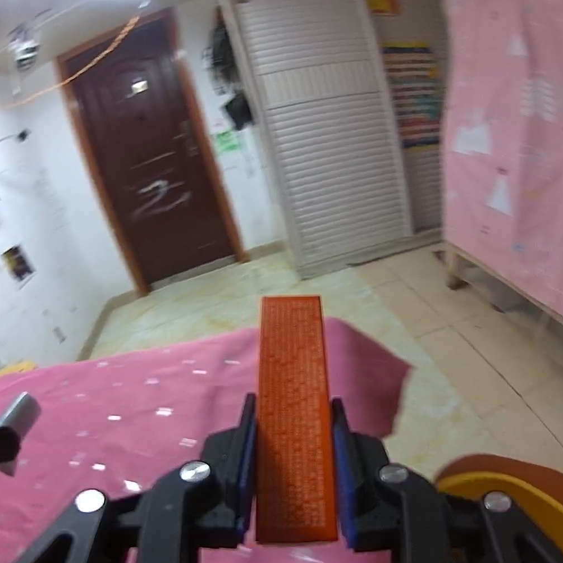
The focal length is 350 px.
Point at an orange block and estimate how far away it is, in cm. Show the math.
Pixel: (293, 448)
Edges: (257, 420), (331, 420)
Span in the image = 331 − 257 = 74 px
Real span ≈ 2.3 cm
Depth = focal length × real span / span in the image = 350 × 2.3 / 74 = 10.9 cm
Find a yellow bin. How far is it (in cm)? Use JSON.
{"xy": [537, 503], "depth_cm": 22.7}
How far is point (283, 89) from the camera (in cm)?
149.1
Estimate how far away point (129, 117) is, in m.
1.902
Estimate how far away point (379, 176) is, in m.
1.839
